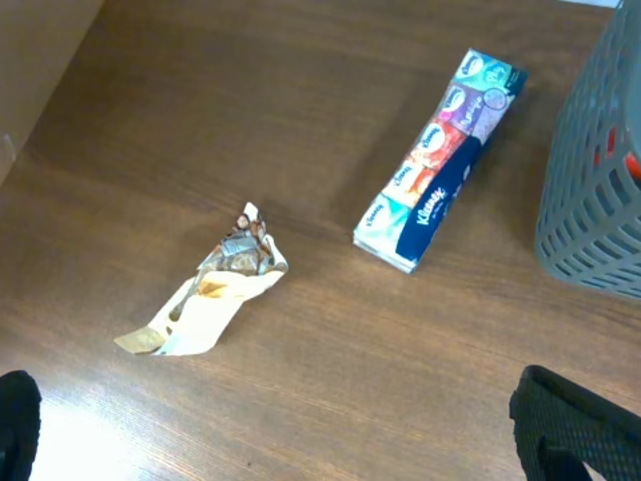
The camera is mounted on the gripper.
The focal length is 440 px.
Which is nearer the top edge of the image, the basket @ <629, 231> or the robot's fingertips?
The basket @ <629, 231> is closer to the top edge than the robot's fingertips.
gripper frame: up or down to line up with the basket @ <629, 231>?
In gripper coordinates, pointing straight at the basket @ <629, 231> requires the gripper to move down.
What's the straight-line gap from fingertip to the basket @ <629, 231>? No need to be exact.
From the fingertips, the distance to the basket @ <629, 231> comes to 0.29 m.
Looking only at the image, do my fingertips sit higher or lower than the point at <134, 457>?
The fingertips are higher in the image.
